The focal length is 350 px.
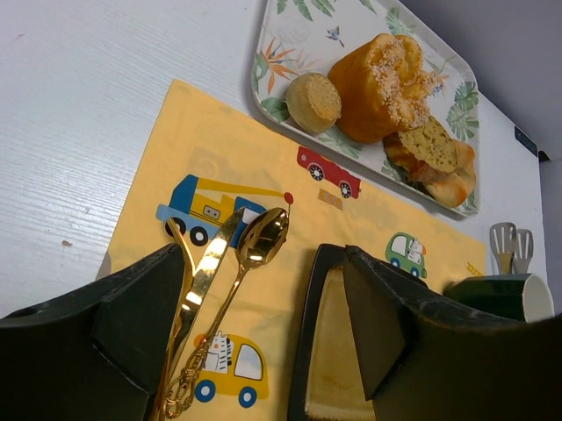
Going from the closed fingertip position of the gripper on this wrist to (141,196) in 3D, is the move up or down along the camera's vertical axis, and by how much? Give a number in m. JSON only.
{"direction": "up", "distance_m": 0.031}

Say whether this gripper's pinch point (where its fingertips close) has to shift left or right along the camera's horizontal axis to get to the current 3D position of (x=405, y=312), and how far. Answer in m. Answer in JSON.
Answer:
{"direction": "right", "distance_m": 0.036}

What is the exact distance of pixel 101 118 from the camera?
292 mm

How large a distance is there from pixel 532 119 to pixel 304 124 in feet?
2.118

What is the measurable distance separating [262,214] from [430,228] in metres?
0.304

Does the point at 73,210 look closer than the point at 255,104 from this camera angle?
Yes

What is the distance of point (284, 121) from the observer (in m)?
0.393

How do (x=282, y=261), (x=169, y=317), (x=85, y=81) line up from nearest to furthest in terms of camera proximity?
(x=169, y=317) → (x=85, y=81) → (x=282, y=261)

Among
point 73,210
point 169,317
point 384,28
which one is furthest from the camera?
point 384,28

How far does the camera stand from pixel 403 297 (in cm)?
8.7

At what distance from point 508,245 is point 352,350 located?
44.4 centimetres

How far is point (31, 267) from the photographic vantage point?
24.8cm

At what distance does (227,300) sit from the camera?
32.2cm

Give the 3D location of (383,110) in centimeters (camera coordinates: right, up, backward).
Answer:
(12.0, 11.4, -37.7)

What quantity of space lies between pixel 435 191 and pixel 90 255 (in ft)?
1.440

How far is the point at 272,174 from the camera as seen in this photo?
37.5 centimetres

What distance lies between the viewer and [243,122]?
36.7 cm

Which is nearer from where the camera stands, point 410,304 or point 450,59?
point 410,304

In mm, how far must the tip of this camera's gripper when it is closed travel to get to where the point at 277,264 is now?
213

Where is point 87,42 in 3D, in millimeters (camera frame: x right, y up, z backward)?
(-162, 149, -296)

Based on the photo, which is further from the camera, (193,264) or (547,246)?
(547,246)

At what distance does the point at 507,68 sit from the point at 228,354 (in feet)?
2.334

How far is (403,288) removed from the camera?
94 mm

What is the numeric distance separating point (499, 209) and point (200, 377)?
2.036 feet

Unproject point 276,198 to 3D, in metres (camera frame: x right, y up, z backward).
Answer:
(0.002, 0.016, -0.371)

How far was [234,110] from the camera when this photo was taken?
0.363 m

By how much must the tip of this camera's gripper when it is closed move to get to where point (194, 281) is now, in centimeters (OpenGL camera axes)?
(-6.6, -4.3, -15.7)
